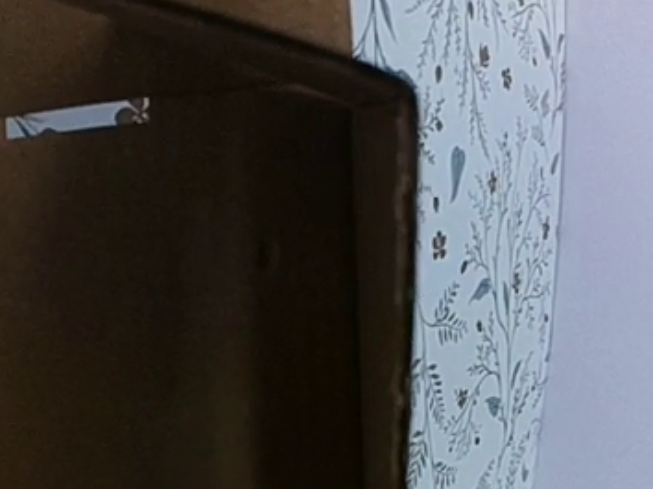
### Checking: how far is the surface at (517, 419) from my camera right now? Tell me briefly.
I'd say 48 cm.

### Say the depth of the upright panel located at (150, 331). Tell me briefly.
It's roughly 12 cm from the lens.

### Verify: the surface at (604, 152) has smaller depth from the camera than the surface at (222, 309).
Nope.

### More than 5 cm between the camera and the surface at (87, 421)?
Yep.

